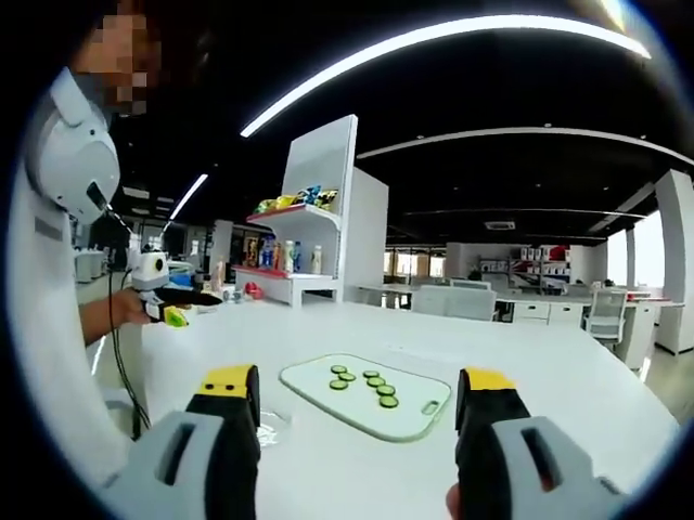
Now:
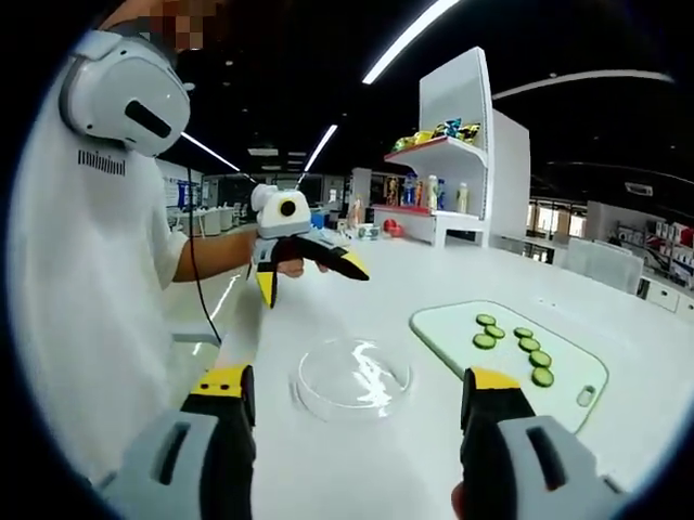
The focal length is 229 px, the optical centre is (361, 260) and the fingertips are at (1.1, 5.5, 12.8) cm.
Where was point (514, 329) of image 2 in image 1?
[363, 372]
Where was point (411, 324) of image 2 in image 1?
[280, 378]
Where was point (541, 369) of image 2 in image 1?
[387, 397]
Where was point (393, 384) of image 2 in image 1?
[277, 421]
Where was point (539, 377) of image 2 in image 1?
[385, 402]
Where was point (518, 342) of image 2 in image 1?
[367, 382]
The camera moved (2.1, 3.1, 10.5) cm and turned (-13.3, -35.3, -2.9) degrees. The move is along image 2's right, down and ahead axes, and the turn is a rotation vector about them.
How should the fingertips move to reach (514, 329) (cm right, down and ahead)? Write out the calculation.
In image 1: (363, 372)
Lens distortion: too large to triangulate
Estimated depth ≈ 27.2 cm
Right of the camera ≈ 22.6 cm
Down from the camera ≈ 10.3 cm
Offset = (right, down, depth) − fingertips = (22.6, 10.3, 27.2) − (1.1, 5.5, 12.8) = (21.5, 4.8, 14.4) cm
Would closing now pinch that exact spot? no
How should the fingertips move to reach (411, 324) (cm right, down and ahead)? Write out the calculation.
In image 1: (280, 378)
Lens distortion: too large to triangulate
Estimated depth ≈ 31.0 cm
Right of the camera ≈ 7.1 cm
Down from the camera ≈ 9.1 cm
Offset = (right, down, depth) − fingertips = (7.1, 9.1, 31.0) − (1.1, 5.5, 12.8) = (6.0, 3.6, 18.2) cm
Would closing now pinch that exact spot? no
